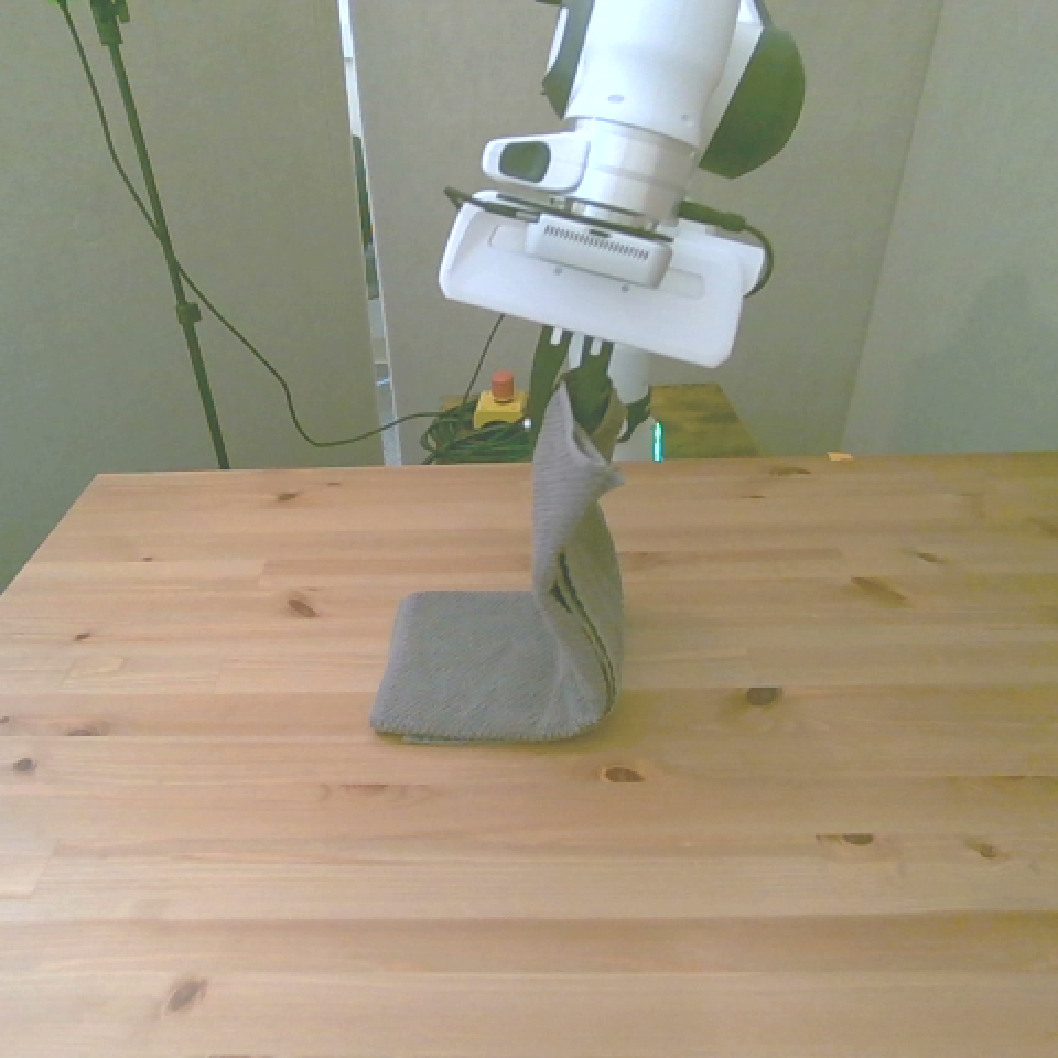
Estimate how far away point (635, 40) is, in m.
0.492
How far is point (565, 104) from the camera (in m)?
0.588
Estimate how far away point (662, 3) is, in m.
0.482
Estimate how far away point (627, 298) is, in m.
0.557
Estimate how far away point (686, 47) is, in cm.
49.0
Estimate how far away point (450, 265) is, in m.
0.569
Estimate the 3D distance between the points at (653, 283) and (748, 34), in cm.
19.1
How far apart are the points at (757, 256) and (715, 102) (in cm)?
11.9
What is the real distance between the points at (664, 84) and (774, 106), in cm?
12.4
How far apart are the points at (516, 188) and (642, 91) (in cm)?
9.2
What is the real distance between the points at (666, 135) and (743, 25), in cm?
15.1
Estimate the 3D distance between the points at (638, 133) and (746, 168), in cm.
15.1
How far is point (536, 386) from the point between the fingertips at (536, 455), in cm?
5.2
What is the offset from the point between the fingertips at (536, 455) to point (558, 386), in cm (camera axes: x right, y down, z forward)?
1.3, -4.5, -2.8
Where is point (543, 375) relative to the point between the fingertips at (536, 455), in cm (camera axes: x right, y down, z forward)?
0.3, -5.2, -2.9
